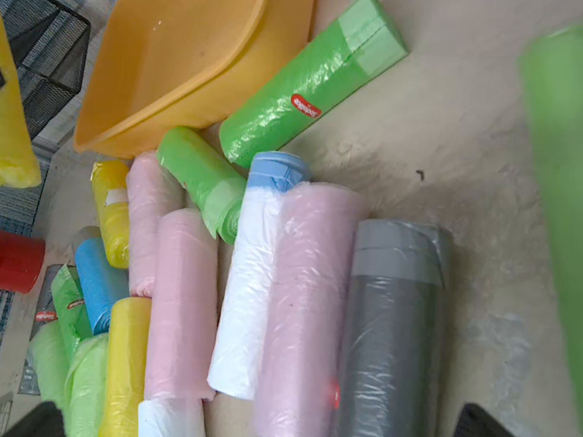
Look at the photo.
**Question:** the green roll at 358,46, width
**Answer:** About 4.3 cm.

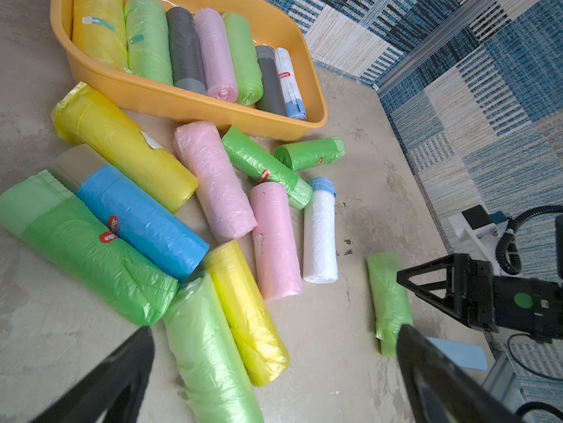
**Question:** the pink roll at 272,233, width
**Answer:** About 4.8 cm.

